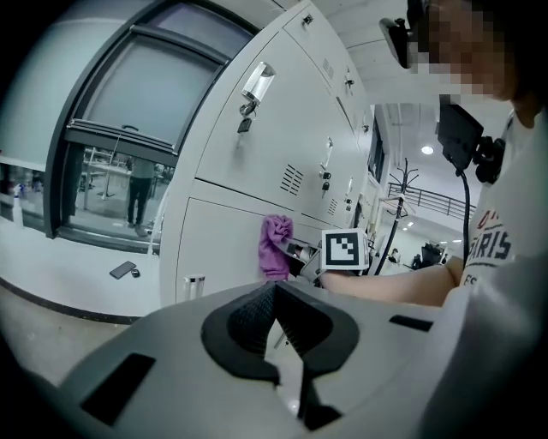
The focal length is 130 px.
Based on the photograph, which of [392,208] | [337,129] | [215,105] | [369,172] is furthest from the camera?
[369,172]

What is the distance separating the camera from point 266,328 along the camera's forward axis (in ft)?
0.28

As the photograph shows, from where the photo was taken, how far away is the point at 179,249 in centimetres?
18.5

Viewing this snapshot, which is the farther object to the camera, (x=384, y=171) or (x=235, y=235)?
(x=384, y=171)

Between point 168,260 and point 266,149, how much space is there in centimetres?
27.3

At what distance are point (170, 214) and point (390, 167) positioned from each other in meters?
7.67

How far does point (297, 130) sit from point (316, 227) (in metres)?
0.33

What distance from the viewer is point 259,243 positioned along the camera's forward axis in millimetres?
301

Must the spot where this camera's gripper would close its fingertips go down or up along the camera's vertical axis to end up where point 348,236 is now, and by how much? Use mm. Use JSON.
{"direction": "up", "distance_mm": 26}

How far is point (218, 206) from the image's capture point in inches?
8.38

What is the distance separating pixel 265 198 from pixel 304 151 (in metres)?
0.17

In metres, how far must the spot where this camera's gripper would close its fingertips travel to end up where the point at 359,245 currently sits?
0.14

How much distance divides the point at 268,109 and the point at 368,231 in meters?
1.84

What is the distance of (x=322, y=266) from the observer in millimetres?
194

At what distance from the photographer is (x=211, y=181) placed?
192mm

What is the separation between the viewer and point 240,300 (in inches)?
2.87

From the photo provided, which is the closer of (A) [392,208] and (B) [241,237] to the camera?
(B) [241,237]

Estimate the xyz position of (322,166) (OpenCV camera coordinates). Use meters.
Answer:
(0.152, -0.169, 0.390)

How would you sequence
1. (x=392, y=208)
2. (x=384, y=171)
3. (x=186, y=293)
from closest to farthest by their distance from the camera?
(x=186, y=293)
(x=392, y=208)
(x=384, y=171)

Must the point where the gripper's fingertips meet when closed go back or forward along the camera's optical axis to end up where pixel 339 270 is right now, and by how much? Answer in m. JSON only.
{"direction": "forward", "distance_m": 0.082}

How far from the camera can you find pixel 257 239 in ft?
0.96

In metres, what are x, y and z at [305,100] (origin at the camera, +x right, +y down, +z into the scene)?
(0.077, -0.308, 0.263)

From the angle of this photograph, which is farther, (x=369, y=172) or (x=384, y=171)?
(x=384, y=171)

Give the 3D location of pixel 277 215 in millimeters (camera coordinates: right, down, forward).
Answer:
(5, -8, 308)

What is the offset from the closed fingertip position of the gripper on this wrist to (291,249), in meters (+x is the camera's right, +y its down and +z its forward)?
(0.023, 0.008, 0.138)

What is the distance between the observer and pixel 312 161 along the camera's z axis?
35.0cm

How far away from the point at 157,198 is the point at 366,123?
1.46m
